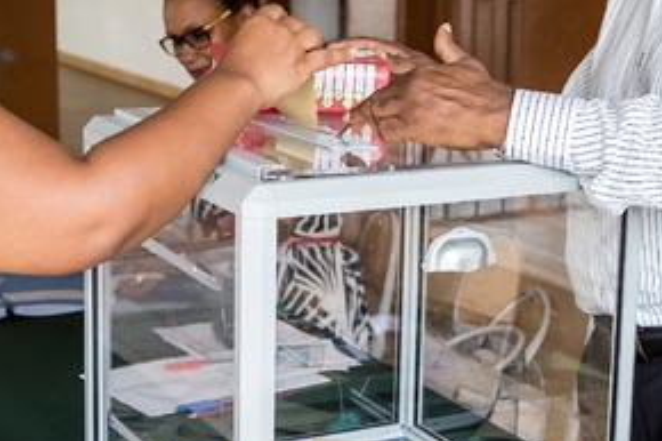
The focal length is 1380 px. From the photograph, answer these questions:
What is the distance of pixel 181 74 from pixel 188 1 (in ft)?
19.0

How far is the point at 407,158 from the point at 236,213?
7.9 inches

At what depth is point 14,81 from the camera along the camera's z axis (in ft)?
16.8

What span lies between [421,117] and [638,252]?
249 mm

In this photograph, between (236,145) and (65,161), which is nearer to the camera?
(65,161)

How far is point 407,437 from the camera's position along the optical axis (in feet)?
5.20

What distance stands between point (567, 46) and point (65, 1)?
18.9 feet

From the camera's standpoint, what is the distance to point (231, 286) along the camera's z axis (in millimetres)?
1195

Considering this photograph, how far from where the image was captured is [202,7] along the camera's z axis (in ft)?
9.23

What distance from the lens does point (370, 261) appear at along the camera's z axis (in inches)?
59.9

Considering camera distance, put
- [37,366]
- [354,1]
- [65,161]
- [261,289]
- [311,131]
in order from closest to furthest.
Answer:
1. [65,161]
2. [261,289]
3. [311,131]
4. [37,366]
5. [354,1]

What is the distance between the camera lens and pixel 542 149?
1.29 m

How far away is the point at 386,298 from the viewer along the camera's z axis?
162 centimetres

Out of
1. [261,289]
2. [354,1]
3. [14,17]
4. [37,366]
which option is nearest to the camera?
[261,289]

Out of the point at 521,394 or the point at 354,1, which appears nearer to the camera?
the point at 521,394

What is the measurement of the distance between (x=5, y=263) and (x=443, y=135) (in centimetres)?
52

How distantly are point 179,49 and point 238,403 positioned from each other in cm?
177

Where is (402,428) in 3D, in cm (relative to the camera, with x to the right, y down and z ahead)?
(8, 24, 160)

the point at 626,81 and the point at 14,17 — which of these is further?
the point at 14,17

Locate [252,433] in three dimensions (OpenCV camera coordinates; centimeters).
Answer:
(-7, 18, 116)

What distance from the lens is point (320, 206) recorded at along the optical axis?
115 cm

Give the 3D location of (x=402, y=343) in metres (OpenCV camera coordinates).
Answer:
(0.08, 0.14, 1.63)

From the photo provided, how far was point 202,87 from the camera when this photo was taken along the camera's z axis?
3.52ft
